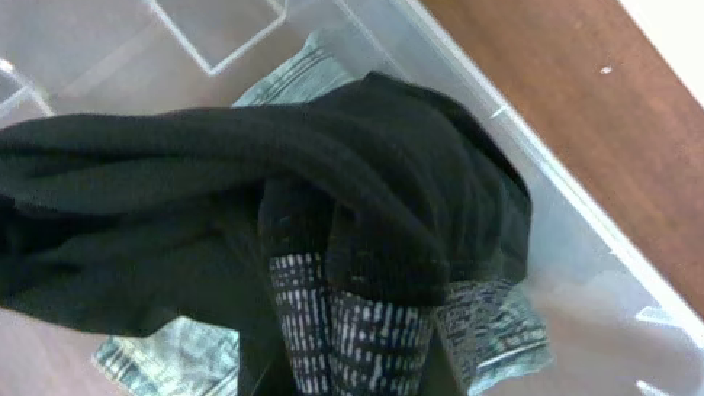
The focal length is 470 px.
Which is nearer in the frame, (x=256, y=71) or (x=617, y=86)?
(x=256, y=71)

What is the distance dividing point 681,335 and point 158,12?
376mm

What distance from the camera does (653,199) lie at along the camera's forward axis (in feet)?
1.21

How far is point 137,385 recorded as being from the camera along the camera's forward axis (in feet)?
0.97

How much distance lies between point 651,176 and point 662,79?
0.261 ft

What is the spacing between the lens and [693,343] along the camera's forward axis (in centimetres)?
23.2

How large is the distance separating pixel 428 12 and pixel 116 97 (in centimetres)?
24.2

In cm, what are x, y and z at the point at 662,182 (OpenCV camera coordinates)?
(23.9, -1.3, 37.1)

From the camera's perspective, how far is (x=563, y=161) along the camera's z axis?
36.4cm

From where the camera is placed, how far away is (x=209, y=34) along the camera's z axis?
0.34 metres

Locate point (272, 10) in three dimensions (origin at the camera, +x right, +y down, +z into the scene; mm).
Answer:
(-60, -140, 342)

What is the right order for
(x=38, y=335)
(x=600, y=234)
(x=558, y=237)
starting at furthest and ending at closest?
(x=38, y=335) > (x=558, y=237) > (x=600, y=234)

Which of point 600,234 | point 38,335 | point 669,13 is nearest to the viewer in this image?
point 600,234

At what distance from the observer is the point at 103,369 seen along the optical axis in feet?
0.97

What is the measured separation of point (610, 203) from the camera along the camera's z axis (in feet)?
1.20

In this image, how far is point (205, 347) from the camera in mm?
286

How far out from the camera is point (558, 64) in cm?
36.8

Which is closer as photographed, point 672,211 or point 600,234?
point 600,234

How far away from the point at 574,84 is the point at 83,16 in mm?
357

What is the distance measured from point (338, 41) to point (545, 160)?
5.96 inches

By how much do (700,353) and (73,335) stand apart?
0.36 m

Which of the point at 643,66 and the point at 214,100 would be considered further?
the point at 643,66

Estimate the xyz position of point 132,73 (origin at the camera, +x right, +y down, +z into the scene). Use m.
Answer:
(-0.158, -0.090, 0.327)
